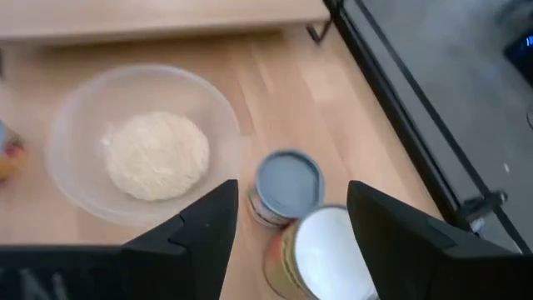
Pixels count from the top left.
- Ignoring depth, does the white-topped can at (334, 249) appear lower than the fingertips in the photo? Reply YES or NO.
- YES
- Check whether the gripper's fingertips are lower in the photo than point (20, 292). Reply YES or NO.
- NO
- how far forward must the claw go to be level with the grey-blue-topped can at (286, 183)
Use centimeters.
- 12.0 cm
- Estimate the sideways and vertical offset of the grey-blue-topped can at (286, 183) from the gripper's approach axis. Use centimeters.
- 0.7 cm right, 5.8 cm down
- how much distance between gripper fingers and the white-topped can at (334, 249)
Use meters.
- 0.092 m
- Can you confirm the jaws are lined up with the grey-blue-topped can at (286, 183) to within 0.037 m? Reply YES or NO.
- NO
